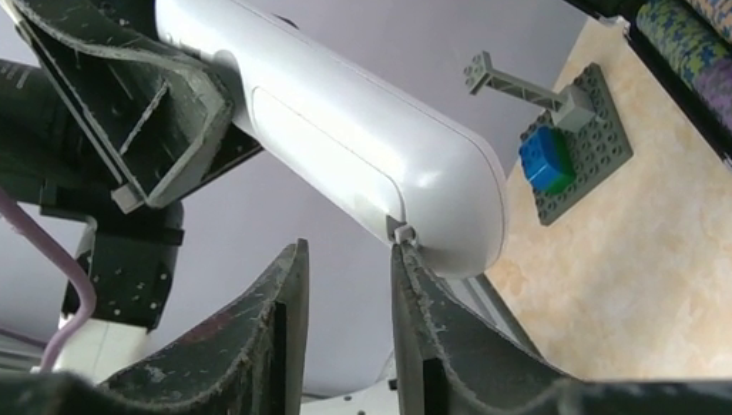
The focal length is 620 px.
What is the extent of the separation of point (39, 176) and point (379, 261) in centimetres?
55.1

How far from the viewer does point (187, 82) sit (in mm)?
184

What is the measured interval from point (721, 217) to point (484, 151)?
0.408 metres

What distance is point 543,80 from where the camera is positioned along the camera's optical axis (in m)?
0.764

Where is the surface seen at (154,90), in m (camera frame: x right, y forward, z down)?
(-0.074, 0.214, -0.041)

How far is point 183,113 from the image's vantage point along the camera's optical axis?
203 millimetres

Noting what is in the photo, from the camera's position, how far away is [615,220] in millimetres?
572

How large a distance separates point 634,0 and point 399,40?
0.254m

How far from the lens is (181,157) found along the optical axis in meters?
0.206

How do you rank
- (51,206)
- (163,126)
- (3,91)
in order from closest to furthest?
(163,126), (3,91), (51,206)

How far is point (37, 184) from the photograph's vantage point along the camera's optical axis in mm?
331

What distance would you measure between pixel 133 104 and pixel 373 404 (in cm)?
36.7

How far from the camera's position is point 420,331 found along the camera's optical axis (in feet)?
0.308

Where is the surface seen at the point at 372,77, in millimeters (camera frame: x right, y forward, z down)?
(2, 161, -34)

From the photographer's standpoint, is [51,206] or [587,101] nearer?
[51,206]

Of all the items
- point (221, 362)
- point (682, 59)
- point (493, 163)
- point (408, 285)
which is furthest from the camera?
point (682, 59)

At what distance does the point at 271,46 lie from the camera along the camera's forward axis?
169mm

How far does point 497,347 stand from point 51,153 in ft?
0.991

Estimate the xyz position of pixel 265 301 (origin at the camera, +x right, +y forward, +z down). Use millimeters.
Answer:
(-17, 103, 15)

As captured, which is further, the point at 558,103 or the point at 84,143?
the point at 558,103

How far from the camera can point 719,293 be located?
0.457 metres

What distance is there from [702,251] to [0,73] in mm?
489

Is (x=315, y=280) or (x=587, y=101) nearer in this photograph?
(x=587, y=101)
